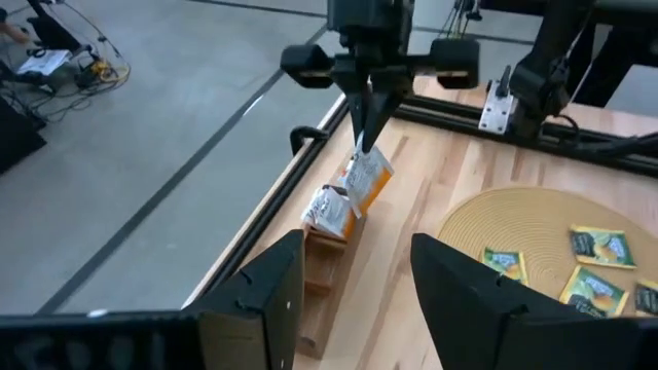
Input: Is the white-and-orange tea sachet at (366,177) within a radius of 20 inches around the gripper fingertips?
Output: Yes
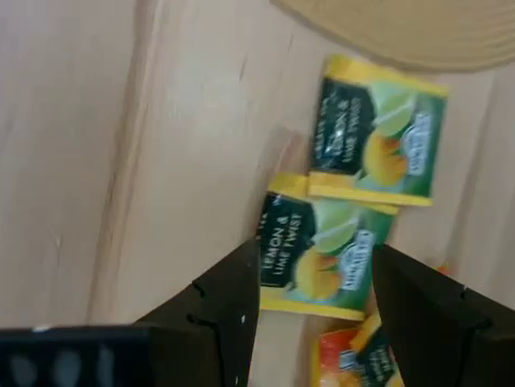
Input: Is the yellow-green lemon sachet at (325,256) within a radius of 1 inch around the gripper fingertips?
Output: No
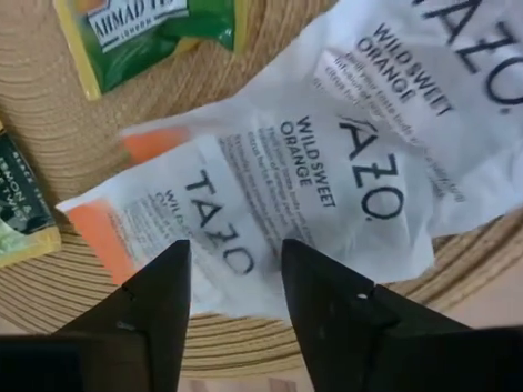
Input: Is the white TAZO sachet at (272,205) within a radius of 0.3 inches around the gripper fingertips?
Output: No
